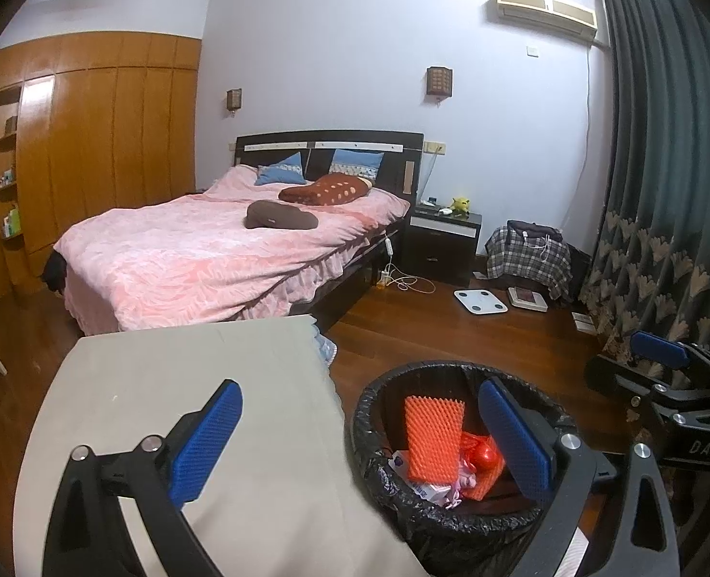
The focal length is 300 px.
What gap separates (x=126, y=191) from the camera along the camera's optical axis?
233.0 centimetres

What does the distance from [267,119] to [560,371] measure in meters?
3.084

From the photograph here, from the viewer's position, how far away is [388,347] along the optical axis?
1.338 metres

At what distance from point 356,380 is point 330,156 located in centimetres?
186.7

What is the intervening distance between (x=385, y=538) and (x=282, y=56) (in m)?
3.241

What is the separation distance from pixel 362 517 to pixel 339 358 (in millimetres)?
1014

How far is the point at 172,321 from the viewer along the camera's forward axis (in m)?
0.638

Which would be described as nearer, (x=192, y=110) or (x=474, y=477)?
(x=474, y=477)

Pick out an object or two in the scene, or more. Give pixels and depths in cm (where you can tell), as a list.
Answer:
- table (176, 401): 37.5 cm
- dark curtain (658, 160)

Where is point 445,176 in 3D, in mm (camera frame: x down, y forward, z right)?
(-854, 2053, 679)

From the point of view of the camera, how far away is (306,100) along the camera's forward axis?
224.3cm

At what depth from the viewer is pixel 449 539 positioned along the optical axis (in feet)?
0.657

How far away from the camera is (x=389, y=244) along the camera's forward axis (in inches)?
71.85

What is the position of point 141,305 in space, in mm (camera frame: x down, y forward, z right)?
(40, 614, -551)

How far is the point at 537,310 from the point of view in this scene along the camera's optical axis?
1685mm

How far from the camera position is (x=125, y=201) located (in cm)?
235.3

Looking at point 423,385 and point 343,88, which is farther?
point 343,88

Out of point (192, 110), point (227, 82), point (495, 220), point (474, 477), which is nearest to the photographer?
point (474, 477)
